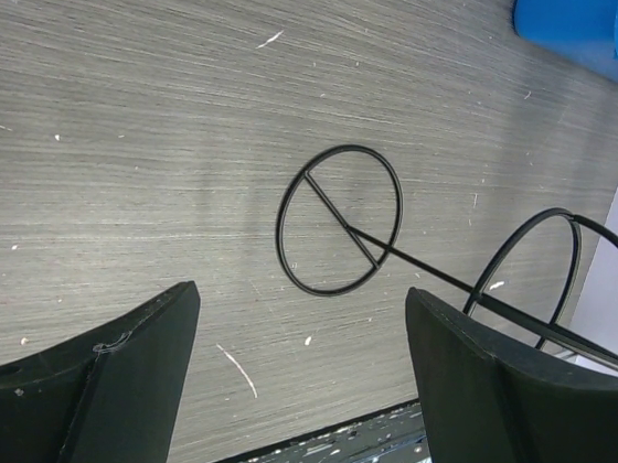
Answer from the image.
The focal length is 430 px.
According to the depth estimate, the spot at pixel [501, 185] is 528 millimetres from the camera.
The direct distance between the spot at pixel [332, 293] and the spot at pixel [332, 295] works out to 3 millimetres.
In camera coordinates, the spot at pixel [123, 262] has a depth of 302 millimetres.
